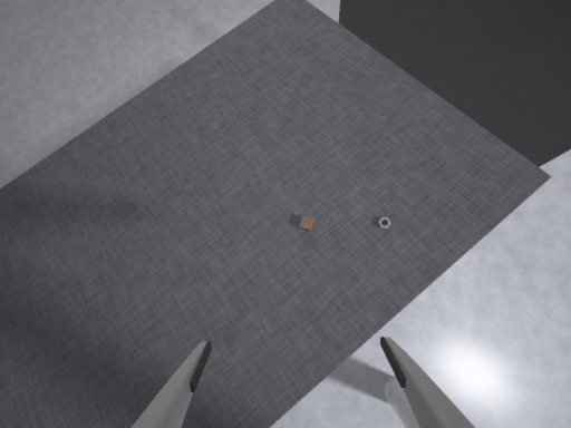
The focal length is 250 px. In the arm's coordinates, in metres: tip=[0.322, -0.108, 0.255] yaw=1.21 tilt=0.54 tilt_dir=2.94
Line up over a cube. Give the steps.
Cube: at (306, 224)
Going straight down, the gripper lands at: (309, 310)
Offset right in the picture ≈ 0.002 m
Offset up in the picture ≈ 0.125 m
Picture right, in the arm's axes = (cos(yaw), sin(yaw)) = (cos(1.21), sin(1.21)) = (0.353, 0.936)
Picture up, in the arm's axes = (-sin(yaw), cos(yaw)) = (-0.936, 0.353)
Move = offset right * picture right + offset up * picture up = 0.002 * (0.353, 0.936) + 0.125 * (-0.936, 0.353) = (-0.116, 0.046) m
Goal = tip + move = (0.322, -0.108) + (-0.116, 0.046) = (0.206, -0.062) m
Length of the move = sqrt((-0.116)^2 + 0.046^2) = 0.125 m
Lined up to begin with (within 0.02 m)? 0.125 >= 0.02, so no
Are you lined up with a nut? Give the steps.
Nut: at (386, 220)
Going straight down, the gripper lands at: (309, 310)
Offset right in the picture ≈ 0.125 m
Offset up in the picture ≈ 0.127 m
Picture right, in the arm's axes = (cos(yaw), sin(yaw)) = (cos(1.21), sin(1.21)) = (0.353, 0.936)
Picture up, in the arm's axes = (-sin(yaw), cos(yaw)) = (-0.936, 0.353)
Move = offset right * picture right + offset up * picture up = 0.125 * (0.353, 0.936) + 0.127 * (-0.936, 0.353) = (-0.075, 0.162) m
Goal = tip + move = (0.322, -0.108) + (-0.075, 0.162) = (0.247, 0.054) m
Length of the move = sqrt((-0.075)^2 + 0.162^2) = 0.179 m
Lined up (within 0.02 m)? 0.179 >= 0.02, so no
